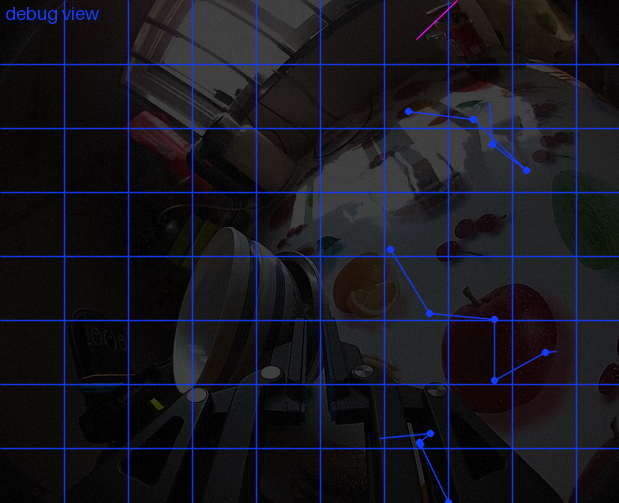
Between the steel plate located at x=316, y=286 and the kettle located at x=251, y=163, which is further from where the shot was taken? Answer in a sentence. As for the kettle located at x=251, y=163 and the steel plate located at x=316, y=286, the farther away is the kettle.
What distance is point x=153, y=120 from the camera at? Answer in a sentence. Along the camera's viewing axis, point x=153, y=120 is 0.548 m out.
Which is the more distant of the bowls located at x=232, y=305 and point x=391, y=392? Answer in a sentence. Between the bowls located at x=232, y=305 and point x=391, y=392, the one lying at greater depth is the bowls located at x=232, y=305.
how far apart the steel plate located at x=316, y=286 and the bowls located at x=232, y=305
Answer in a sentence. The distance of the steel plate located at x=316, y=286 from the bowls located at x=232, y=305 is about 0.056 m.
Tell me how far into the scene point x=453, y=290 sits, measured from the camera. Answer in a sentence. Judging by eye, point x=453, y=290 is 0.149 m from the camera.
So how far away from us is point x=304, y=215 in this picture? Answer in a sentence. Judging by eye, point x=304, y=215 is 0.392 m from the camera.
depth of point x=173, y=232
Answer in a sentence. Seen from the camera, point x=173, y=232 lies at a depth of 0.587 m.
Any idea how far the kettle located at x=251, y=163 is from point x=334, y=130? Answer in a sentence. From the kettle located at x=251, y=163 to point x=334, y=130 it is 0.231 m.
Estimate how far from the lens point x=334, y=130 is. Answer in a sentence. The camera is separated from point x=334, y=130 by 0.538 m.
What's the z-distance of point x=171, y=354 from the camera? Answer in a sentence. Judging by eye, point x=171, y=354 is 0.947 m from the camera.
